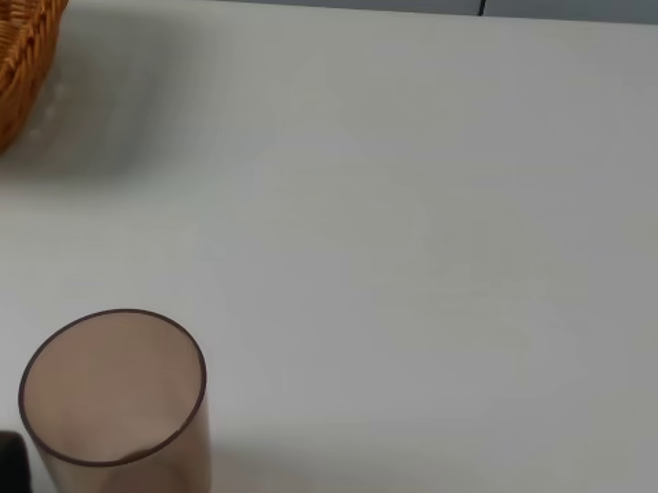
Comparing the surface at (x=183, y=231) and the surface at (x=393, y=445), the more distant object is the surface at (x=183, y=231).
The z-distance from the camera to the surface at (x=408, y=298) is 462 mm.
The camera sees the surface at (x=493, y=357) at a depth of 438 mm.
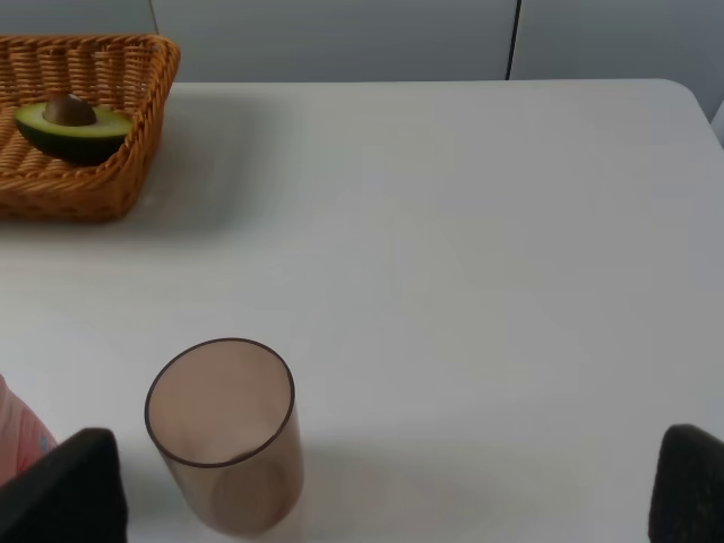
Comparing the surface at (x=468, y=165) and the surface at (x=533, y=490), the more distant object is the surface at (x=468, y=165).
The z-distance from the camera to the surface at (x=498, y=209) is 530 mm.
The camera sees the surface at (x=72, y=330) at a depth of 461 mm.
